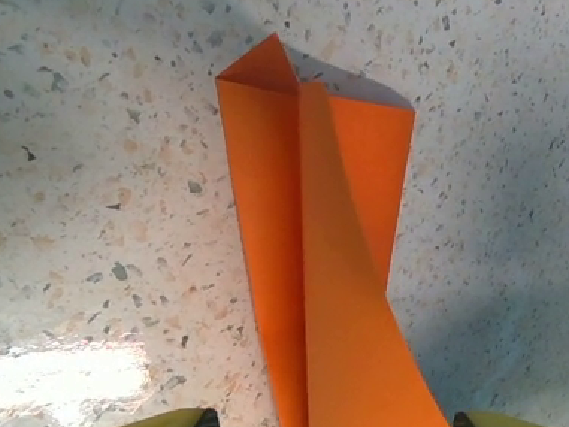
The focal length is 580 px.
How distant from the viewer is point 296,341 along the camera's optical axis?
0.561ft

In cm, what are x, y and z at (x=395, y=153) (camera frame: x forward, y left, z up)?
(18.2, -3.5, 1.9)

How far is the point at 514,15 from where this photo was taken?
0.667 ft

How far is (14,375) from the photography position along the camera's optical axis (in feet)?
0.43

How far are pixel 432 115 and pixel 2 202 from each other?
13.2 cm

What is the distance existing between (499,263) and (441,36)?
0.372 feet

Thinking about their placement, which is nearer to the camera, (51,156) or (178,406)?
(51,156)

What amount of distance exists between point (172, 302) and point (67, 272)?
29mm

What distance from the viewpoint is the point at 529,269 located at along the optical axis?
271 mm

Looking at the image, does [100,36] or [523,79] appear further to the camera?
[523,79]

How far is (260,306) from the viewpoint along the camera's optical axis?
16.6 centimetres

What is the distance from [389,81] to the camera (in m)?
0.17

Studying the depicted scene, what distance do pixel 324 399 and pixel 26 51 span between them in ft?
0.35

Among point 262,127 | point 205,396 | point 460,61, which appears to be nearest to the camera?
point 262,127

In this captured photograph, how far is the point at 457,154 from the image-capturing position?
207 mm

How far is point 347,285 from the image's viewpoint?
0.446 ft

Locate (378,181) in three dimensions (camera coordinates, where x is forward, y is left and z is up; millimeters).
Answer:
(181, -30, 10)

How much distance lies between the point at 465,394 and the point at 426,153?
134 mm

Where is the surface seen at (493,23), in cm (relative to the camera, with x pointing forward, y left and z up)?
(19.7, -7.3, 6.6)

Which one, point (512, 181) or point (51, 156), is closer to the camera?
point (51, 156)

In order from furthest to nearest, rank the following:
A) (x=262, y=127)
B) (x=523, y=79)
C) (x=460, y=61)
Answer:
(x=523, y=79) → (x=460, y=61) → (x=262, y=127)

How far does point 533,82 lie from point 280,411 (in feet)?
0.52

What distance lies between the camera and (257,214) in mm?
152
